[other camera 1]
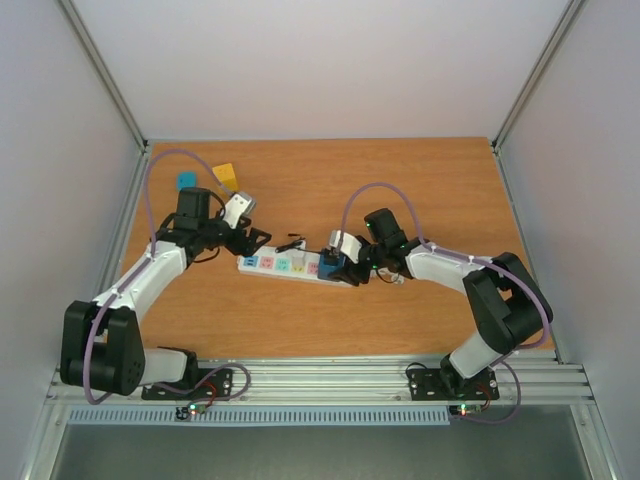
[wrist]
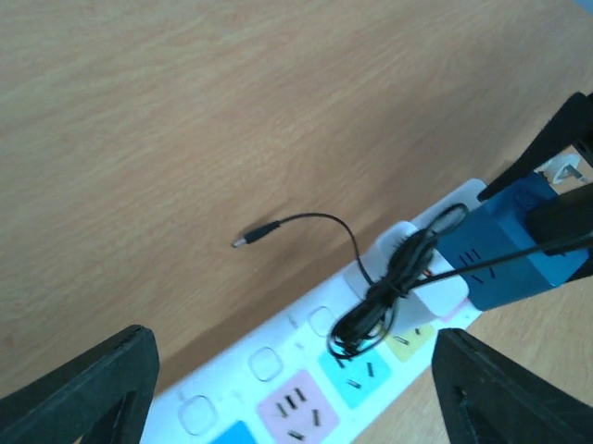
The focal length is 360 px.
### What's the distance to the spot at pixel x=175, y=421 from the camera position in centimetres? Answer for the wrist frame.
Approximately 19.4 cm.

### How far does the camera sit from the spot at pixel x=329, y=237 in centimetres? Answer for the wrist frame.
Approximately 27.6 cm.

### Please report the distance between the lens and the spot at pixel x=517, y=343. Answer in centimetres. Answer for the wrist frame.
Approximately 27.4 cm.

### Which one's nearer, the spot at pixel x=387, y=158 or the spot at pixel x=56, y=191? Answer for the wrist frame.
The spot at pixel x=56, y=191.

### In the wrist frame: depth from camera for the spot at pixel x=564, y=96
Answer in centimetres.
Approximately 43.3 cm.

